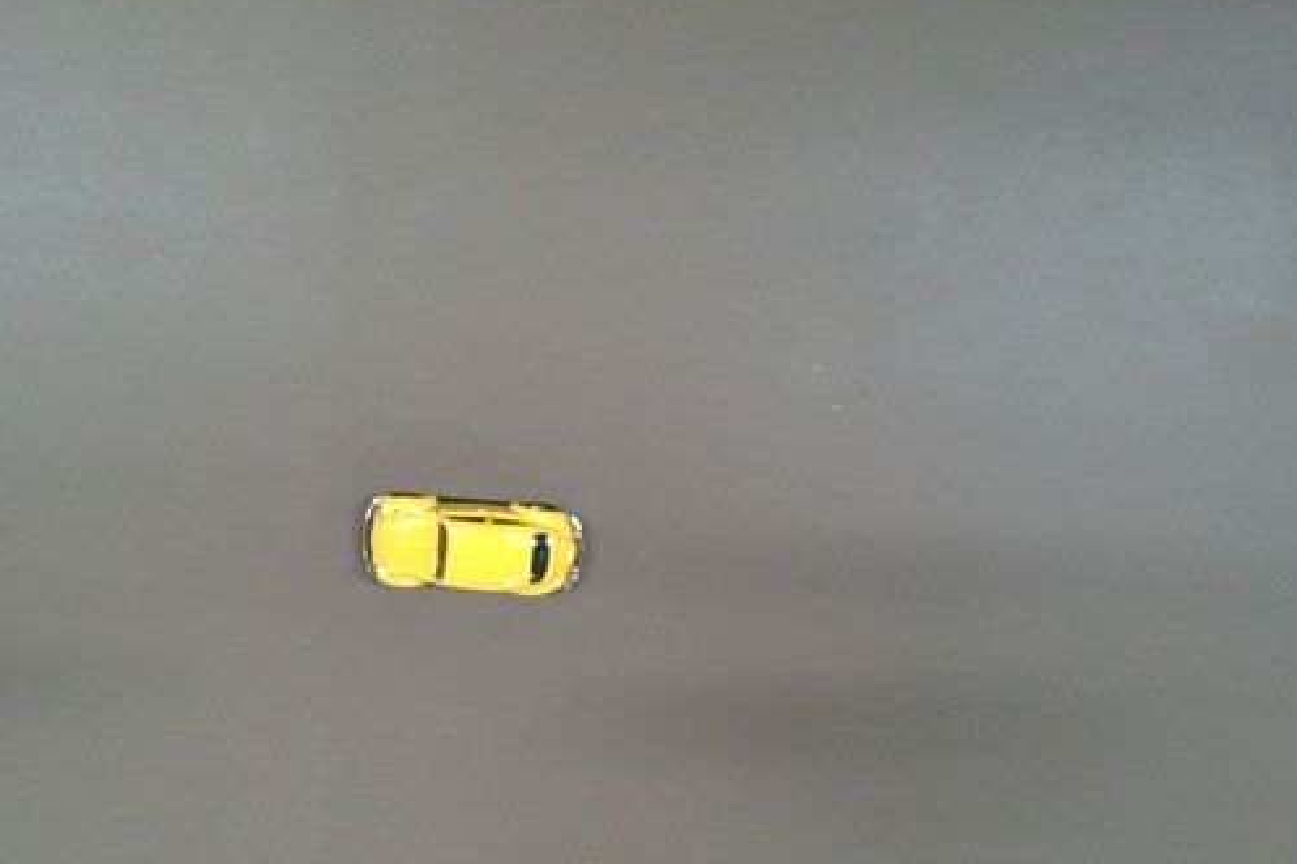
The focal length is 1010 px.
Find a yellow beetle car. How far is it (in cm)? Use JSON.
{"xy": [421, 539], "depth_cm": 50.3}
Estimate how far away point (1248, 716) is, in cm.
57.8
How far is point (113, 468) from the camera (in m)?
0.517
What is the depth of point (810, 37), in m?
0.486
